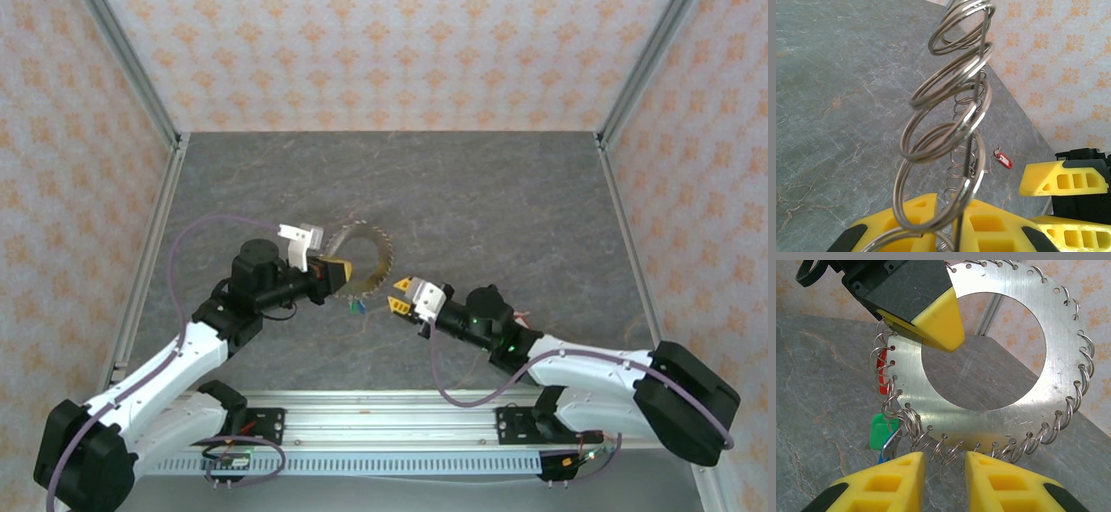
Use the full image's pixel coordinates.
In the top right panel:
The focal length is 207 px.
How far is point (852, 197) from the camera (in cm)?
24.8
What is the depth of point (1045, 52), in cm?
65.9
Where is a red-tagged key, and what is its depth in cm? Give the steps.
Position in the image: (1003, 161)
Endpoints: (995, 150), (1010, 168)
Size in the image = sqrt((1010 - 995)^2 + (168 - 150)^2) = 23 px
Actual size ≈ 5.3 cm
Distance = focal length * actual size / size in the image = 207 * 5.3 / 23 = 47.7 cm
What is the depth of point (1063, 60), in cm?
63.2
